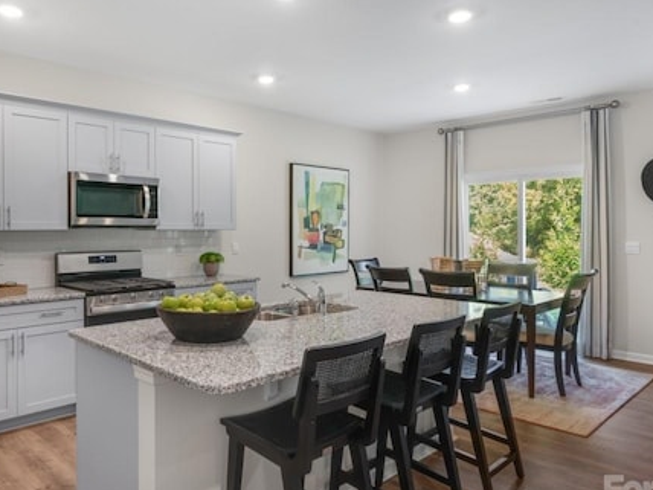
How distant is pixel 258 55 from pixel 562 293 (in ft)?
10.1

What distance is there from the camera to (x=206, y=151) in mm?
4586

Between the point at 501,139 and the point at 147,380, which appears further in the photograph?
the point at 501,139

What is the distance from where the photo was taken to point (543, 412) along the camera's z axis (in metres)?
3.82

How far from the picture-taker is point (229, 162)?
480cm

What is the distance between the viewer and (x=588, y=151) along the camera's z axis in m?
5.39

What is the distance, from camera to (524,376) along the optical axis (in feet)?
15.6

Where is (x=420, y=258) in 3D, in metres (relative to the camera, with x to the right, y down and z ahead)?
(1.18, 0.17, 6.79)

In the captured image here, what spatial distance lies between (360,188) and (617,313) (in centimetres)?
313

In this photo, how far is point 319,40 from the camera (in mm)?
3540

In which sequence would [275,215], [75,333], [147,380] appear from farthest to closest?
[275,215]
[75,333]
[147,380]

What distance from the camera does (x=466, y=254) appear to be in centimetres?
641

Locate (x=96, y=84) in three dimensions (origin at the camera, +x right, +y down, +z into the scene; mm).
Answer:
(-1906, -1329, 4058)

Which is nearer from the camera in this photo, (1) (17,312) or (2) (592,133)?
(1) (17,312)

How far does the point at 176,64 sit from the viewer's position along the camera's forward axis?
3937mm

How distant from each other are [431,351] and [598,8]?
245 centimetres

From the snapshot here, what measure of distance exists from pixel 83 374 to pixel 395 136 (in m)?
5.70

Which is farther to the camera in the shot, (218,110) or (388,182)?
(388,182)

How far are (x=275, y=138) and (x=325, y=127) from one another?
0.88 meters

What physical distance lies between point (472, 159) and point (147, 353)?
534 cm

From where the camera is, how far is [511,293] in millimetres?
4287

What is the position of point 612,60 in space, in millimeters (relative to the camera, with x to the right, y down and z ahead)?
(2172, -1420, 4174)

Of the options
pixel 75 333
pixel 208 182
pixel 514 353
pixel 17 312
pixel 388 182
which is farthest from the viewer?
pixel 388 182
